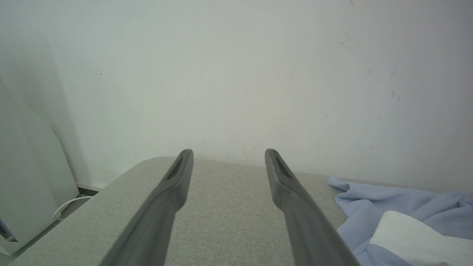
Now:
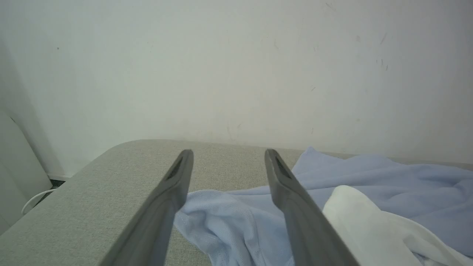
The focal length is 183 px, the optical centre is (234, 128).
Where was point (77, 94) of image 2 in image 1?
[113, 112]
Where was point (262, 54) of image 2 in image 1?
[278, 83]
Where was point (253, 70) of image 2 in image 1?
[269, 97]
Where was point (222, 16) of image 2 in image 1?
[243, 51]
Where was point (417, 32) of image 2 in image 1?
[427, 65]
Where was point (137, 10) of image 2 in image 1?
[171, 45]
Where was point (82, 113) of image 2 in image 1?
[115, 129]
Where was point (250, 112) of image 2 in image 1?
[266, 135]
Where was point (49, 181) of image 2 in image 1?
[77, 189]
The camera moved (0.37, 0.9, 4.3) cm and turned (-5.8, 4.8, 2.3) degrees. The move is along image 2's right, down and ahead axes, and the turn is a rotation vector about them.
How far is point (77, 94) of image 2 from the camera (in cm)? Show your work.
Same point in image 1: (113, 112)
Lens distortion: too large to triangulate
Depth by eye ≈ 58.0 cm
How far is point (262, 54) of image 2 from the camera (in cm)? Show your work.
Same point in image 1: (278, 83)
Lens distortion: small
Corrected for the turn = (278, 83) rotated by (5.8, -4.8, -2.3) degrees = (261, 62)
Shift in y = 62 - 54 = 8 px, too small to triangulate
Depth by eye ≈ 47.8 cm
